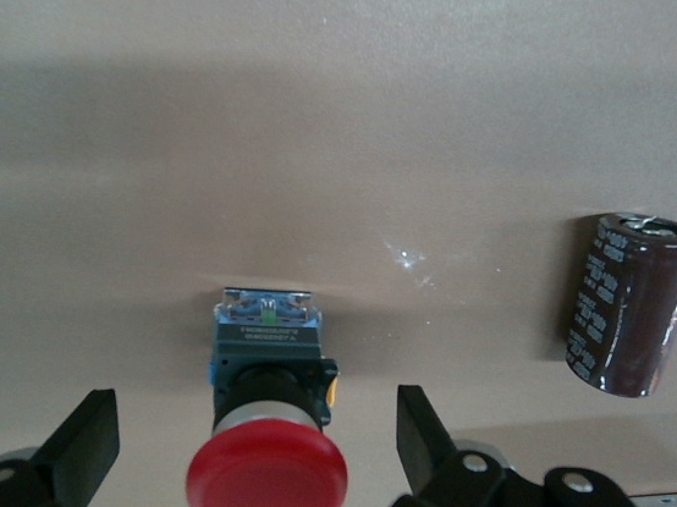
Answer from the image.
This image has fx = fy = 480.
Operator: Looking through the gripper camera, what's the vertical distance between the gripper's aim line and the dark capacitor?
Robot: up: 3.4 cm
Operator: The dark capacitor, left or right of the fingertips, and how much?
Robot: right: 12.4 cm
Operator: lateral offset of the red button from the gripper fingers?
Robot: right: 0.6 cm
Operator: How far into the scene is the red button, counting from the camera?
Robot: 10.6 cm
